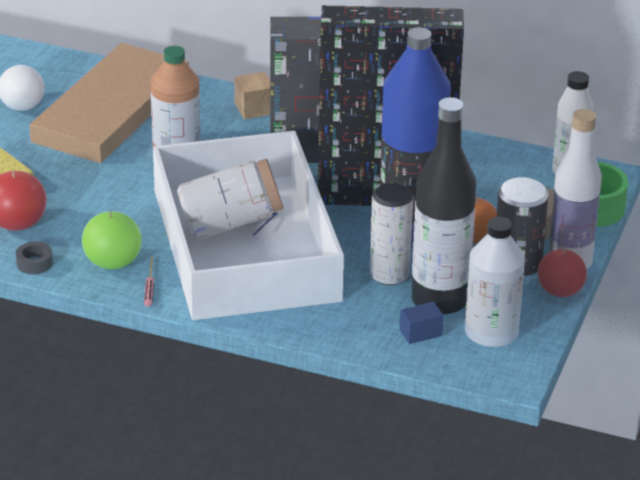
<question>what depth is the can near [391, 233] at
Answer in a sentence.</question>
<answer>I'd say 2.98 m.</answer>
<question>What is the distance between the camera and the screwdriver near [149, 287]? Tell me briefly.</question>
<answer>Looks like 3.00 m.</answer>
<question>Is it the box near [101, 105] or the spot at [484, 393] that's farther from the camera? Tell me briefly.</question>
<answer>Farther: the box near [101, 105]</answer>
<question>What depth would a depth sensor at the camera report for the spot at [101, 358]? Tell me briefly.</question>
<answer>Close to 3.91 m.</answer>
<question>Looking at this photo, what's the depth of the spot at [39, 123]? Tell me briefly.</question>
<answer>Estimated at 3.28 m.</answer>
